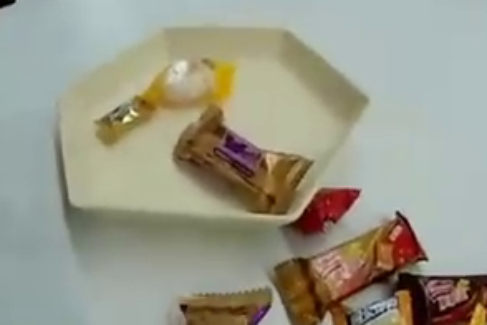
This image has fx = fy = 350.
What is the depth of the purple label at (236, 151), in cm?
20.5
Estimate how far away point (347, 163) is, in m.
0.224
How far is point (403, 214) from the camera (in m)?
0.197
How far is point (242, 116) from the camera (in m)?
0.247
